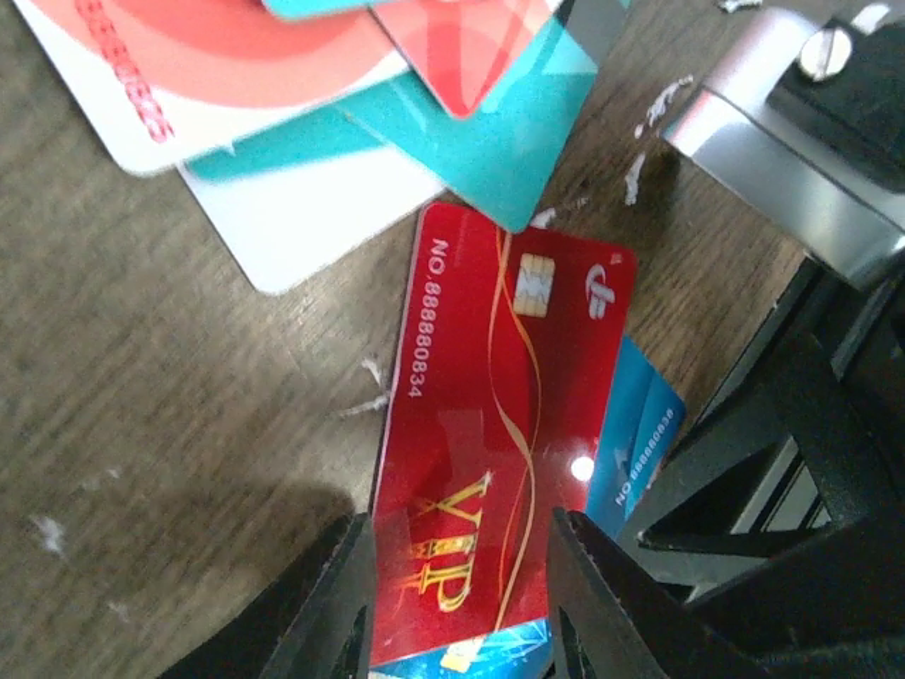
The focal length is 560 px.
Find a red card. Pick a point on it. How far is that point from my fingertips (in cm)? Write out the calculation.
Where the fingertips would meet: pixel (461, 546), depth: about 9.5 cm
Red card: pixel (511, 345), depth: about 10.6 cm
Ahead = object depth - fingertip depth = 10.6 - 9.5 = 1.1 cm
Right of the fingertips: about 1.0 cm
Down from the fingertips: about -3.4 cm
Total distance = sqrt(ahead^2 + right^2 + down^2) = sqrt(1.1^2 + 1.0^2 + (-3.4)^2) = 3.7 cm
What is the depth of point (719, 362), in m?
0.148
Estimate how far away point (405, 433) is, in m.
0.098
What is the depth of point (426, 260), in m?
0.092
